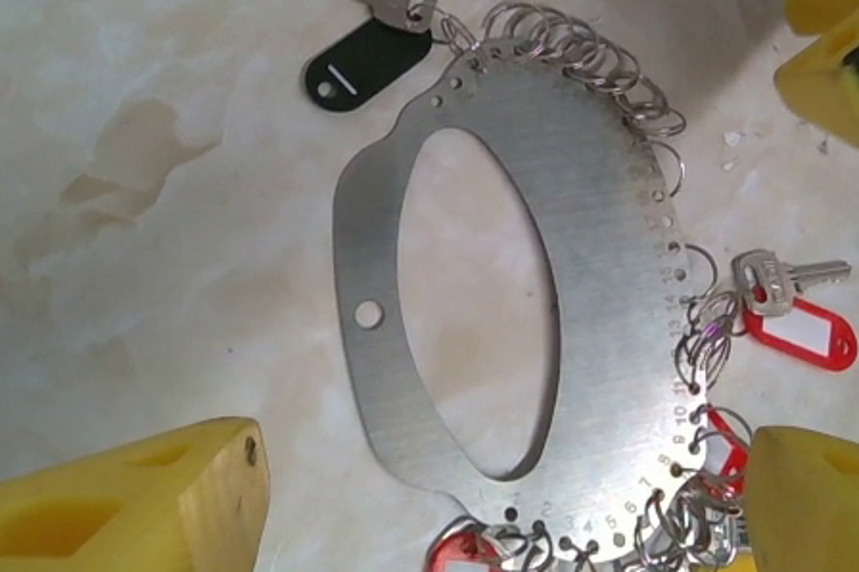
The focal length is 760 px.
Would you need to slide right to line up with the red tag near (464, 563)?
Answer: Nope
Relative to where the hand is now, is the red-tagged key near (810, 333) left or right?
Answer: Right
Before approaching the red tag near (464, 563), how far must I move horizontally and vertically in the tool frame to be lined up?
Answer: Left: 0.012 metres; down: 0.131 metres
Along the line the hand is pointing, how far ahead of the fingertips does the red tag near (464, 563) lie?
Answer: 0.085 metres
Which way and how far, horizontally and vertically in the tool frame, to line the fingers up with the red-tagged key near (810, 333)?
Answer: Right: 0.115 metres; down: 0.103 metres
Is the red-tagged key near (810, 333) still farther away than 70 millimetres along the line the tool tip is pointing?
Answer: Yep
